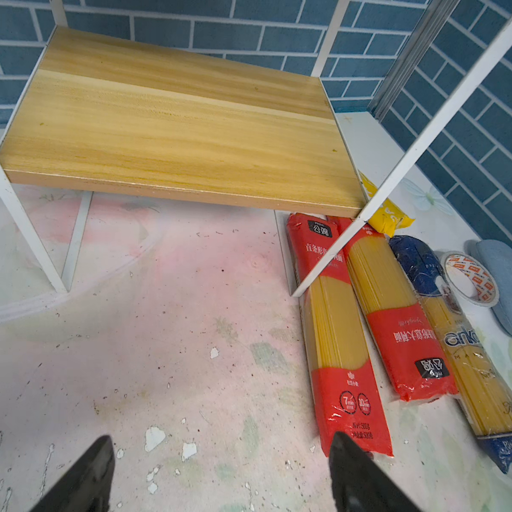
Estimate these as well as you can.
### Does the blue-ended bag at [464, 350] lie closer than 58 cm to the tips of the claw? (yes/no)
yes

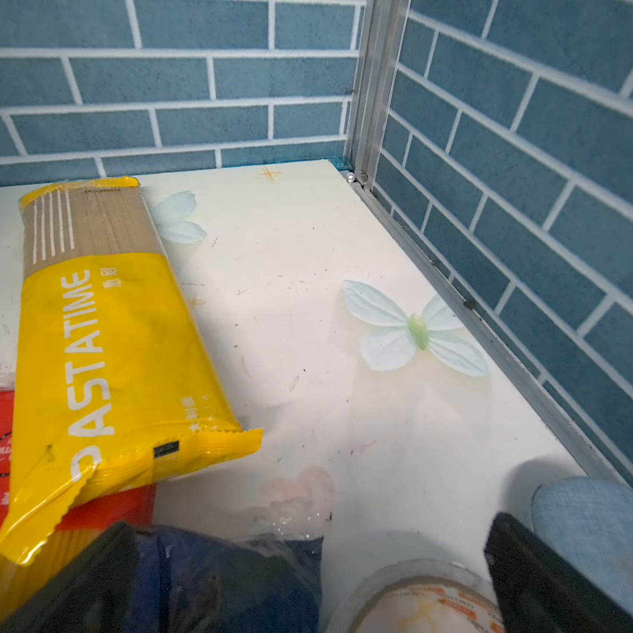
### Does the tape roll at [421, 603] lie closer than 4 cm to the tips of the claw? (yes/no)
no

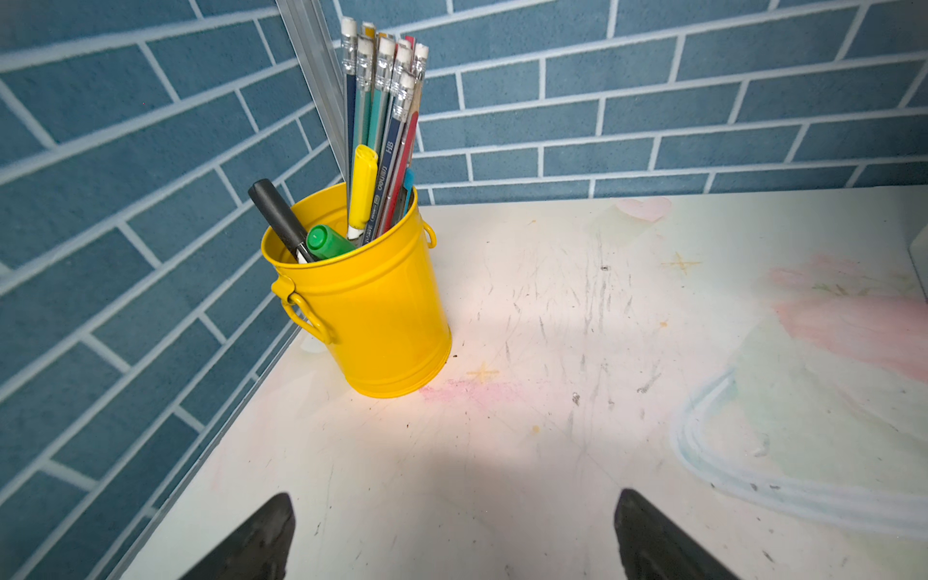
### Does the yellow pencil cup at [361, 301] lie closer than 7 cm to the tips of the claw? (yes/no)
no

